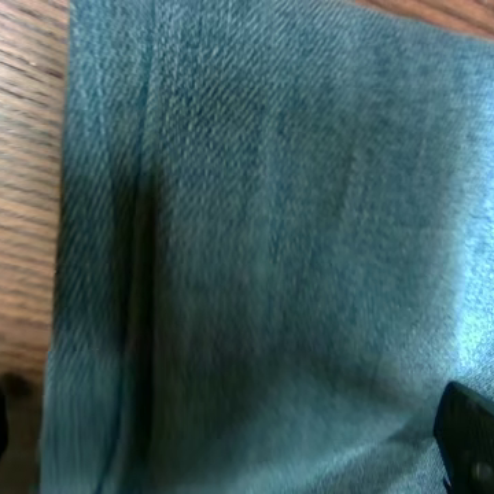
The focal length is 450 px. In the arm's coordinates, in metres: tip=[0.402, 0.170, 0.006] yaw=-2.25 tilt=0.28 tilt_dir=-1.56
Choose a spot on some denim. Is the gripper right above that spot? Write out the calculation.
Denim: at (362, 183)
Spot straight below the gripper: (215, 390)
Offset right in the picture ≈ 0.034 m
Offset up in the picture ≈ 0.045 m
Picture right, in the arm's axes = (cos(yaw), sin(yaw)) = (cos(-2.25), sin(-2.25)) = (-0.628, -0.778)
Picture up, in the arm's axes = (-sin(yaw), cos(yaw)) = (0.778, -0.628)
Move = offset right * picture right + offset up * picture up = 0.034 * (-0.628, -0.778) + 0.045 * (0.778, -0.628) = (0.014, -0.055) m
Target = tip + move = (0.402, 0.170) + (0.014, -0.055) = (0.416, 0.115) m
Distance to move = sqrt(0.014^2 + (-0.055)^2) = 0.057 m
Lined up (within 0.02 m)? 0.057 >= 0.02, so no
